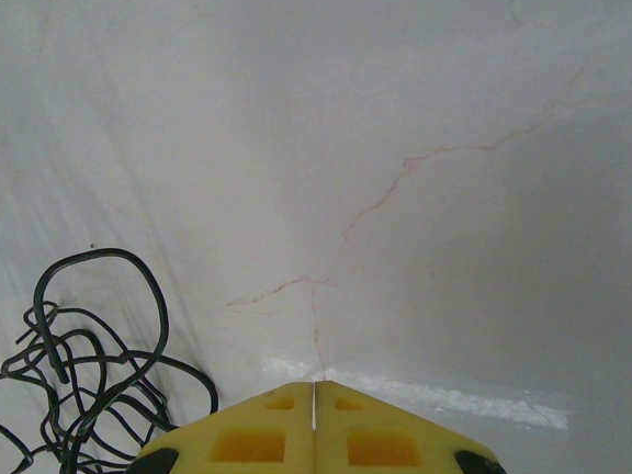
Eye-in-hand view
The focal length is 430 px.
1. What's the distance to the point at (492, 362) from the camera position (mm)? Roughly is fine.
About 118 mm.
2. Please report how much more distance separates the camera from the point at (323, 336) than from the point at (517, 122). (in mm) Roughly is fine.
About 34 mm.
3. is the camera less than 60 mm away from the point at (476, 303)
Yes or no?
No.
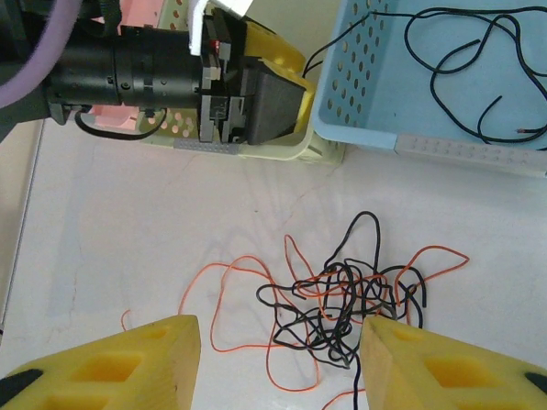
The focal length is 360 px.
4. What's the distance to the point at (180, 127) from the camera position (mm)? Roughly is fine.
About 388 mm.
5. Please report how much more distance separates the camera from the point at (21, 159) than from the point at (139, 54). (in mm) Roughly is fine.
About 484 mm.
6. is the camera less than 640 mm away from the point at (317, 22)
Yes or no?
Yes.
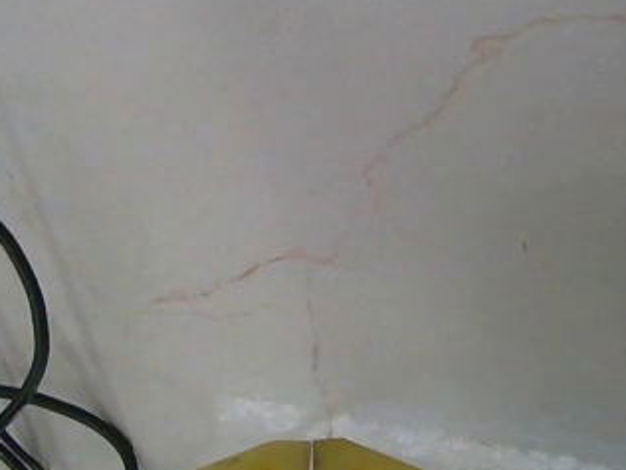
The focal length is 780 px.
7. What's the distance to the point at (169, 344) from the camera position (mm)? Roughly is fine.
About 159 mm.
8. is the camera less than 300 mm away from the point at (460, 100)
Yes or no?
Yes.
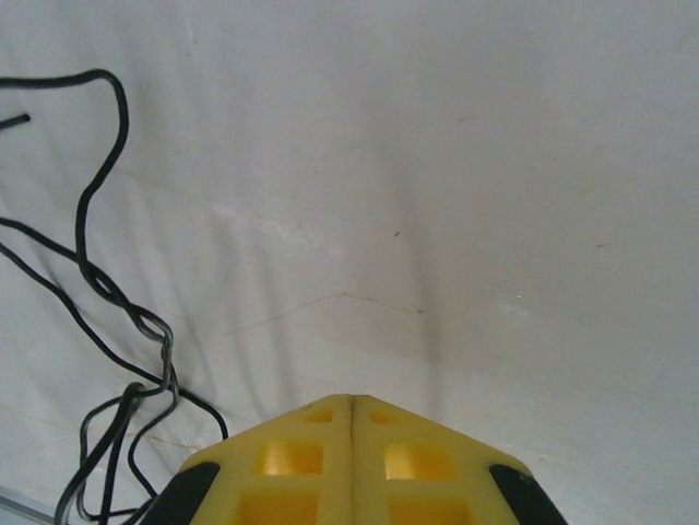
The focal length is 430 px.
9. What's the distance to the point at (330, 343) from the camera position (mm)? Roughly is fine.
About 109 mm.
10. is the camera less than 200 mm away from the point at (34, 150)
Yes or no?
Yes.
